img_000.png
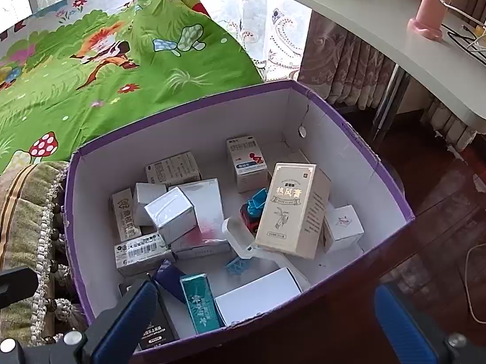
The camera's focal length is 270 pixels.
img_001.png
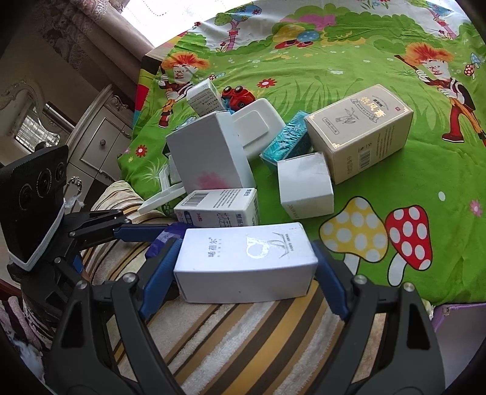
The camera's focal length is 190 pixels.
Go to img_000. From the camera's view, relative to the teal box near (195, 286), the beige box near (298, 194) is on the right.
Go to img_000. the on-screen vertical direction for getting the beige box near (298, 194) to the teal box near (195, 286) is down
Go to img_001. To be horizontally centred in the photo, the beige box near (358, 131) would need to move left.
